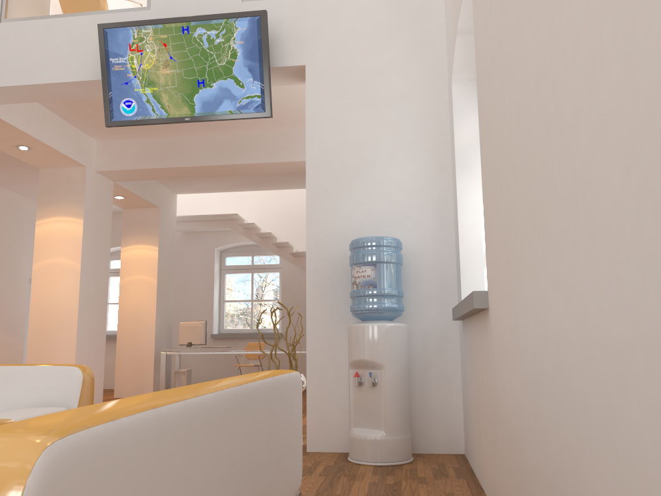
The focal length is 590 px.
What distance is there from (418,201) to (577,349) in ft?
10.5

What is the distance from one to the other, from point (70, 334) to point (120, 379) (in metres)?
2.36

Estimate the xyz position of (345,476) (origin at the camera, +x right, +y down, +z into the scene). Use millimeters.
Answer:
(90, 1337, 3465)

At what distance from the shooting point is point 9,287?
32.2 feet

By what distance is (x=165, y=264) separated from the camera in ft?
31.8

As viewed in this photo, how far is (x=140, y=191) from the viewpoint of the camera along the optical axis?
885 cm

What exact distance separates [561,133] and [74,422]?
1186mm

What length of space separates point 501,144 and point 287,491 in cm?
149

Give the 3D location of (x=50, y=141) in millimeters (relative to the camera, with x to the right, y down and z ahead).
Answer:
(-3139, -1196, 6618)

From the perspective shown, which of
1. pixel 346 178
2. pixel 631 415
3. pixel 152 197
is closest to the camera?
pixel 631 415

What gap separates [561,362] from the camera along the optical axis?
146 centimetres

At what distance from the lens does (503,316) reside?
7.53 feet

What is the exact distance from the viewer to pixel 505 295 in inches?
88.6

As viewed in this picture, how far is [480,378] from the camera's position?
10.2 ft

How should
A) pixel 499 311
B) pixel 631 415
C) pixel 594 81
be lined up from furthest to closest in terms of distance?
pixel 499 311
pixel 594 81
pixel 631 415

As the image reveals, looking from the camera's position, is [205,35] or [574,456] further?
[205,35]

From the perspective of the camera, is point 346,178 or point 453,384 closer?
point 453,384

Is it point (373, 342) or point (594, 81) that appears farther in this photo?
point (373, 342)

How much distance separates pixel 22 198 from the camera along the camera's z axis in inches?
403

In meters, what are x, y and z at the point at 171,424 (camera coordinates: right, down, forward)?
(-0.28, 0.31, 1.02)

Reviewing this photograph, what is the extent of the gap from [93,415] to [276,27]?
4521 millimetres

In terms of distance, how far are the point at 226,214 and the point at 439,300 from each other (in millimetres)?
6509

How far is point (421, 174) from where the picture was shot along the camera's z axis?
450 centimetres
